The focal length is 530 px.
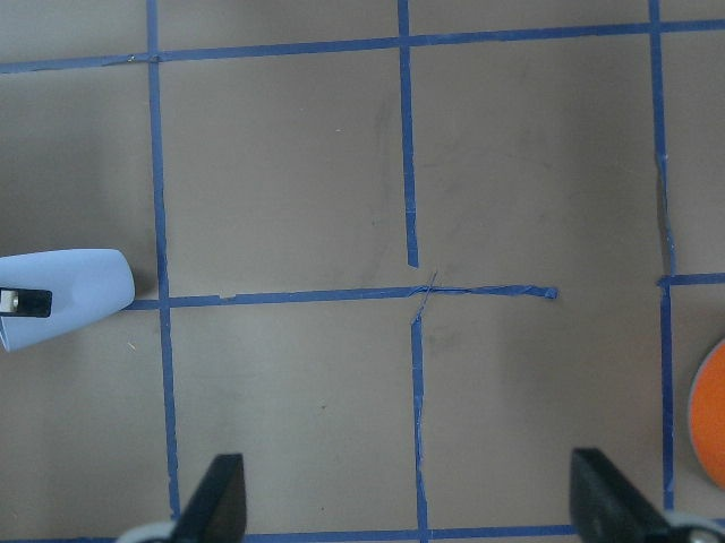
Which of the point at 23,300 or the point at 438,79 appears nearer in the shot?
the point at 23,300

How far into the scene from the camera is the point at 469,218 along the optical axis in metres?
0.50

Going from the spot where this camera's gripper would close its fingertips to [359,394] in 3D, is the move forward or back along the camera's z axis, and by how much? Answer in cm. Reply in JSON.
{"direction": "forward", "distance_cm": 34.9}

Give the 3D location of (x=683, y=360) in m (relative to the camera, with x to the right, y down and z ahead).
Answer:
(0.304, 0.083, 0.499)

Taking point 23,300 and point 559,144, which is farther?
point 559,144

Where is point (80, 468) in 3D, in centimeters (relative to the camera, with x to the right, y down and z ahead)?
(-28.1, 19.5, 52.1)

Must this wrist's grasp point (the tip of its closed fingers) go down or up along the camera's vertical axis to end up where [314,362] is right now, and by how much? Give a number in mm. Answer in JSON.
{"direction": "down", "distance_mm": 29}

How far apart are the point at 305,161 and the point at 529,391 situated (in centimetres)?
30.8

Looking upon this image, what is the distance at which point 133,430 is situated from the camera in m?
0.52

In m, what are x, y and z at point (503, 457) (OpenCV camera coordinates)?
(0.135, 0.178, 0.508)

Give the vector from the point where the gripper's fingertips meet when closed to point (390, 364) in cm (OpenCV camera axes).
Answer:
(1.3, 3.1, 34.7)

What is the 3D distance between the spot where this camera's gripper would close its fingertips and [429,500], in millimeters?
391

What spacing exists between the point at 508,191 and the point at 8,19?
511 mm

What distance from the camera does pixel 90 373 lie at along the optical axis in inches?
20.37

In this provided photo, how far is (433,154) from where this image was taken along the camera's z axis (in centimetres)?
49.9

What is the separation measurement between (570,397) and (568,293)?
10.0 centimetres

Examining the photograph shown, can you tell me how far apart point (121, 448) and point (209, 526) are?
1.542ft

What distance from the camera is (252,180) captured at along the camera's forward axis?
0.51m

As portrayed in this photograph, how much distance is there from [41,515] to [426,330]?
428 mm

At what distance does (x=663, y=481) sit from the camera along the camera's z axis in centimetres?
50.4

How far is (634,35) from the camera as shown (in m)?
0.49

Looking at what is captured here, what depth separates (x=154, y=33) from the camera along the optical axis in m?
0.50

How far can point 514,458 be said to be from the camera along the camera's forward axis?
1.664ft

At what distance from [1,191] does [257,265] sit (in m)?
0.26

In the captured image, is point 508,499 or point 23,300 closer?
point 23,300
